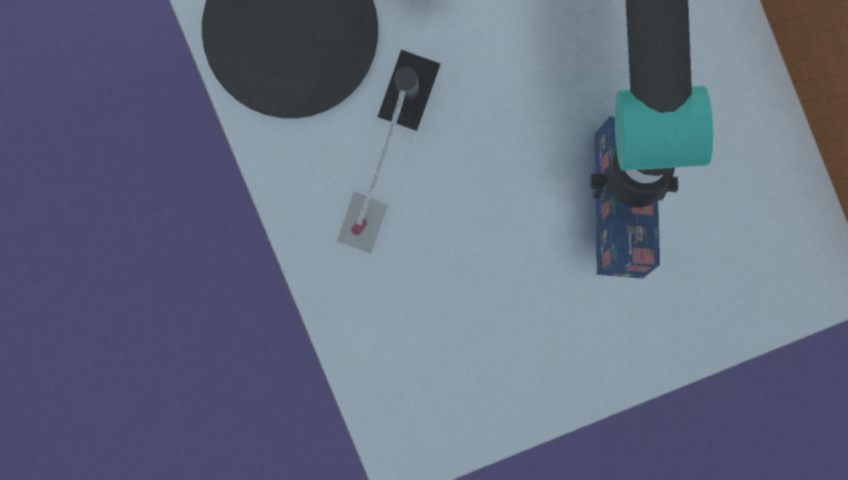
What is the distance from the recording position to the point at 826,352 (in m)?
3.12

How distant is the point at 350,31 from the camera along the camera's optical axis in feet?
7.86

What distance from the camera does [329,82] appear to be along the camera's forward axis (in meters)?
2.40

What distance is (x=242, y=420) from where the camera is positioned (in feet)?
10.25

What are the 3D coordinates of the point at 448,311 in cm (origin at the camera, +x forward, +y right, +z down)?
(242.9, 3.7, 10.9)

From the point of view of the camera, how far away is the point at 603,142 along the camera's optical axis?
2.27 m

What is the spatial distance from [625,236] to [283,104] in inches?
22.25

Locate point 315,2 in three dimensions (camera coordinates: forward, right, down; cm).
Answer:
(239.7, -16.4, -35.8)

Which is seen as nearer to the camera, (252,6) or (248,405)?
(252,6)

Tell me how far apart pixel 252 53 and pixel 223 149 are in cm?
71.0

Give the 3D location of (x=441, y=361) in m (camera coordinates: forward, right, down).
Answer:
(2.434, 0.027, 0.186)

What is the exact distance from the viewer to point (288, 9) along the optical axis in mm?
2398

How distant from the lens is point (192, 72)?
308.3cm

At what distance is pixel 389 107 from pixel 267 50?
0.20 m

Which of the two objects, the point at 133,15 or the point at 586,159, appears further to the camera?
the point at 133,15

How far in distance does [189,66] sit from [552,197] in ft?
3.17

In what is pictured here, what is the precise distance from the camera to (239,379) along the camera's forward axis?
3119 millimetres

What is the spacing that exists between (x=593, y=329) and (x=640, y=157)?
20.27 inches

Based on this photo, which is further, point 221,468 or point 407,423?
point 221,468

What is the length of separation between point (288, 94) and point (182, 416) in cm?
95.8

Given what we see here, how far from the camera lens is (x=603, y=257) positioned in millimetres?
2221
